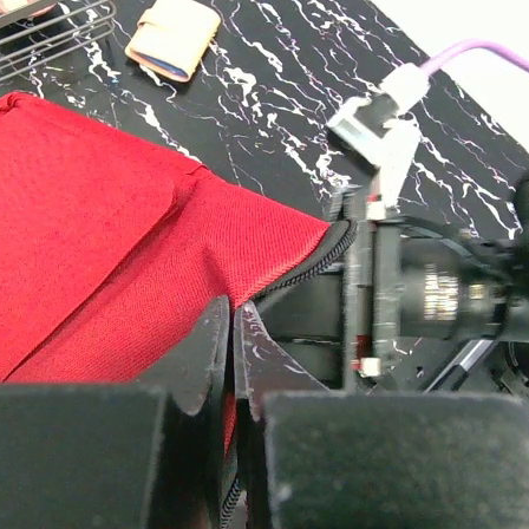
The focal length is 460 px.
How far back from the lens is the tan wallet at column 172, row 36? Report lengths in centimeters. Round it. approx. 51 centimeters
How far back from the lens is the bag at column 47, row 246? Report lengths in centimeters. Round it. approx. 36 centimeters
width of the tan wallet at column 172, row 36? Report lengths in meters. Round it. approx. 0.08 meters
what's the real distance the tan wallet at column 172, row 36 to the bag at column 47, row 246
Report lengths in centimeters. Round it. approx. 29 centimeters
